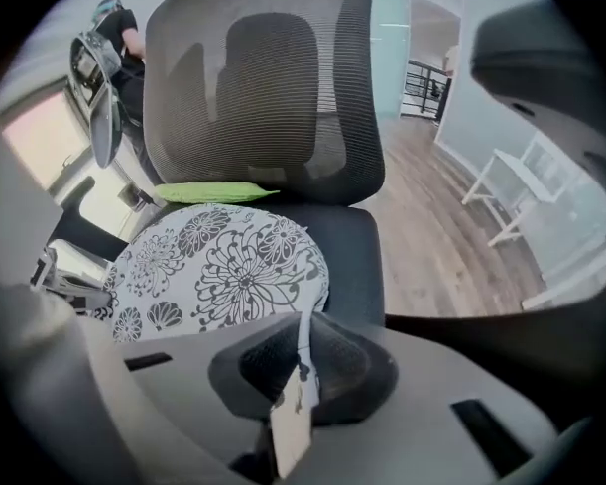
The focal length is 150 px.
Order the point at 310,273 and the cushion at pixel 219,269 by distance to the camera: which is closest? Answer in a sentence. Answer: It's the point at 310,273.
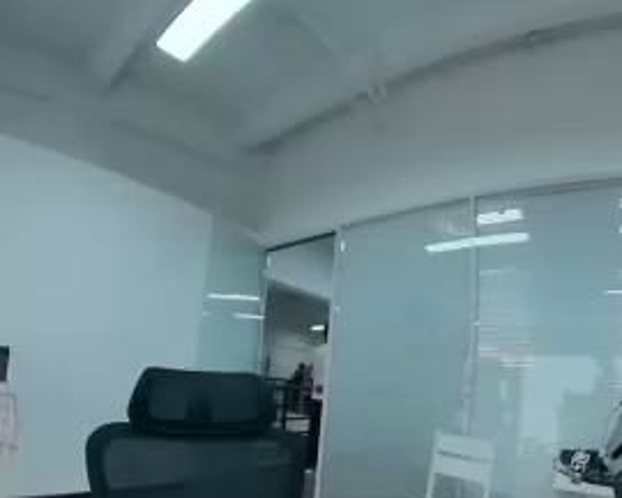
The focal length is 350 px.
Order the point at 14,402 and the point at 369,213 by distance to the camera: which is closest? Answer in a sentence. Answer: It's the point at 14,402.
